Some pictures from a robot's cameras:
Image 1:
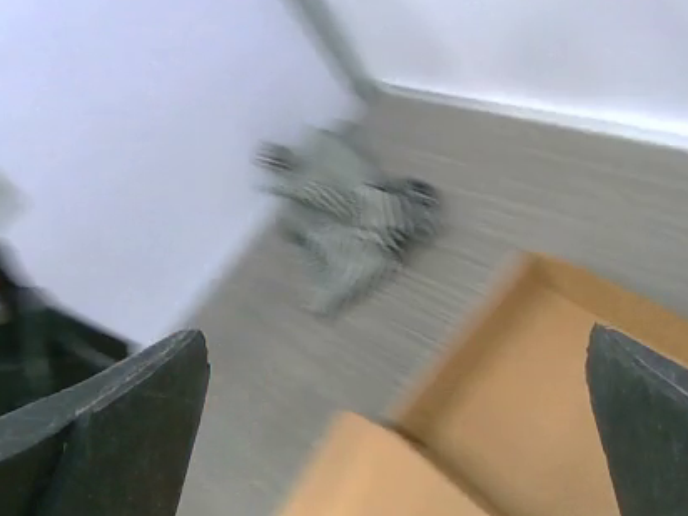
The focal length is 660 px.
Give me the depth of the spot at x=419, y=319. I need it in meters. Maybe 0.628 metres.
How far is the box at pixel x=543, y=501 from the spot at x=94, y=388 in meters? About 0.435 metres, straight-line.
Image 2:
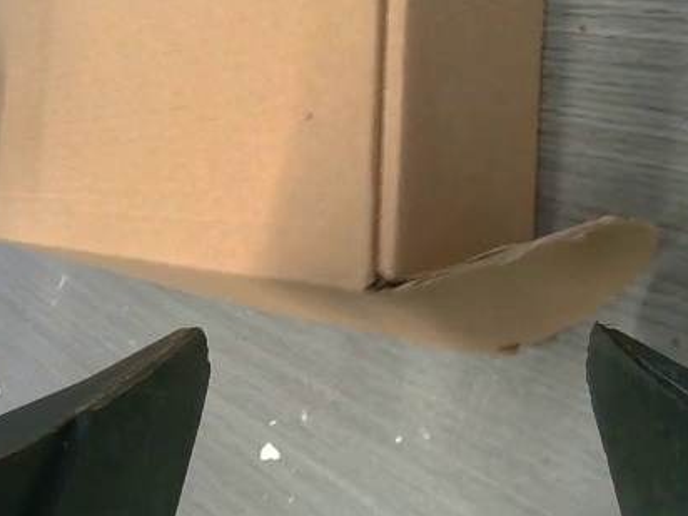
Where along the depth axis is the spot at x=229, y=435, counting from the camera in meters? It's 0.278 metres away.
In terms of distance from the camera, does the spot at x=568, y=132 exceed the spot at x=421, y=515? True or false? False.
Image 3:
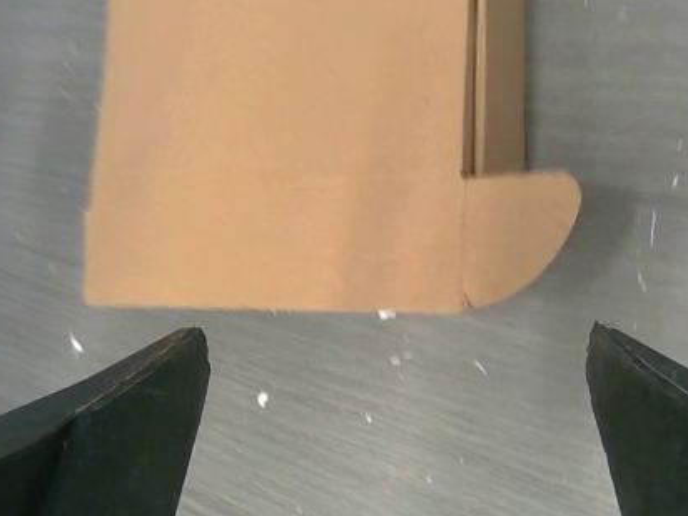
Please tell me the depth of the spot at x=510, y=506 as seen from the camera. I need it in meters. Depth: 0.335 metres.
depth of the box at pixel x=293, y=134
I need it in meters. Looks like 0.335 metres.
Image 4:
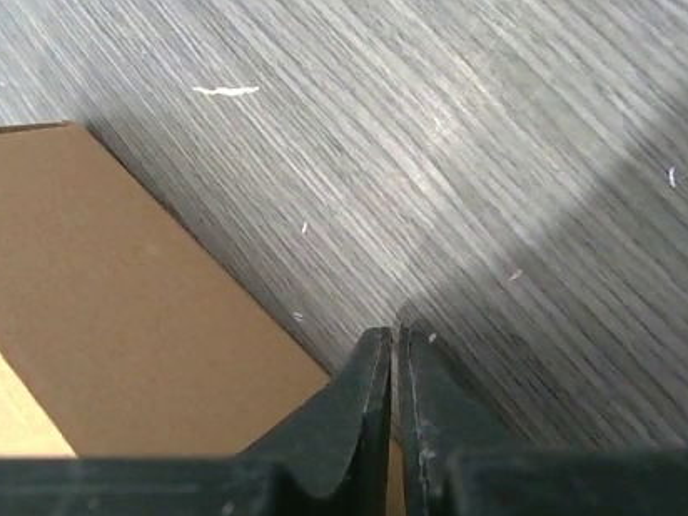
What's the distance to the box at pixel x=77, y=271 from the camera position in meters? The box at pixel x=77, y=271 sits about 0.169 metres away.
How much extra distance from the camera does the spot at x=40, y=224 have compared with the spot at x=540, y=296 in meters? The gap is 0.050 metres.
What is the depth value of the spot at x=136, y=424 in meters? About 0.140 metres.
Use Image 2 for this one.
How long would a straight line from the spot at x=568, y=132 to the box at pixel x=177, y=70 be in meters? I'd say 0.104 metres.
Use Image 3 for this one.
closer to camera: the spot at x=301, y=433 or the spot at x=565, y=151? The spot at x=565, y=151 is nearer the lens.
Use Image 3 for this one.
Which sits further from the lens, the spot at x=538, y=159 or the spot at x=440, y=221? My answer is the spot at x=538, y=159.
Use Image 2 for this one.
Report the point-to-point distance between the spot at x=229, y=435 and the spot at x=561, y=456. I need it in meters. Around 0.150 metres.
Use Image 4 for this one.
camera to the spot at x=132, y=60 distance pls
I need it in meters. 0.196 metres from the camera.
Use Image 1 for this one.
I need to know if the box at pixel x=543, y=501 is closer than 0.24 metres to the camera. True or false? False.
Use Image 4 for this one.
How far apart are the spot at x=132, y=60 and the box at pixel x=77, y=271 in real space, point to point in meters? roughly 0.067 metres
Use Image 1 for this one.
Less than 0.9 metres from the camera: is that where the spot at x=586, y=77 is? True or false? True.
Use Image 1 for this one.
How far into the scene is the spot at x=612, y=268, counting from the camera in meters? I'd say 0.547 metres.
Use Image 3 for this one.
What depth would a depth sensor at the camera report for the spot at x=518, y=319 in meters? 0.341 metres, roughly.
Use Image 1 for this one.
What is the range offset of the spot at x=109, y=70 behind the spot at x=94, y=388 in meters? I'd say 0.655 metres.
